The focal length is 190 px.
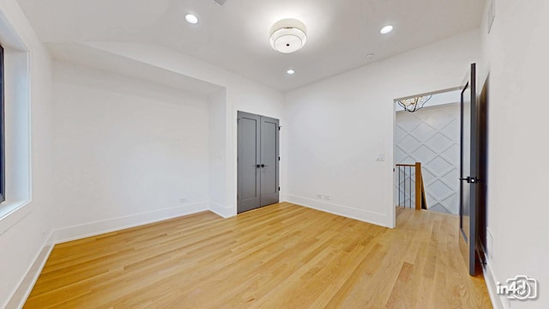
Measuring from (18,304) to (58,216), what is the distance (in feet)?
5.04

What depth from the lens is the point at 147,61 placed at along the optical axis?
276 centimetres

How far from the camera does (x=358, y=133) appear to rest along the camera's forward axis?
140 inches

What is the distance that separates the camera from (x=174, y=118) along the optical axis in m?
3.69

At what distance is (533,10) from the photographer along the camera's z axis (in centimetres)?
100

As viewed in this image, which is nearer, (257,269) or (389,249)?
(257,269)

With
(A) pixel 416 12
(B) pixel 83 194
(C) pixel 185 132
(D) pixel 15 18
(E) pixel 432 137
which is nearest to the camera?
(D) pixel 15 18

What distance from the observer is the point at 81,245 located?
2.52 m

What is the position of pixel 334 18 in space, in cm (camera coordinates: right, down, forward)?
(73, -165, 226)

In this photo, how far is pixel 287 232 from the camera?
9.74 ft

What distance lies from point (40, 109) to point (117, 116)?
3.23ft

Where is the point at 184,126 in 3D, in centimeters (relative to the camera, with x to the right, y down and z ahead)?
(-186, -57, 381)

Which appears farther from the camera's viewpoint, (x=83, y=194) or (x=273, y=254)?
(x=83, y=194)

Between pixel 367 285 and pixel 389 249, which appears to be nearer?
pixel 367 285

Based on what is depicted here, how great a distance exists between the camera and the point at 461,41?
2.53 metres

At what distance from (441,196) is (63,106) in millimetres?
8708

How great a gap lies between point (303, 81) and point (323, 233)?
319 cm

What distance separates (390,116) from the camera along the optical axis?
10.4ft

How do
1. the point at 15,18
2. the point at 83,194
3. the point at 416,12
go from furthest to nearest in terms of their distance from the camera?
the point at 83,194, the point at 416,12, the point at 15,18

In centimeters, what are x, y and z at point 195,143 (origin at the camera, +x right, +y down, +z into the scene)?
(-170, -23, 398)

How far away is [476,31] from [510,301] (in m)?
3.04

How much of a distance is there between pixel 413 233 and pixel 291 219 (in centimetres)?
196

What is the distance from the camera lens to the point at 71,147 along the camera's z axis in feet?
8.90
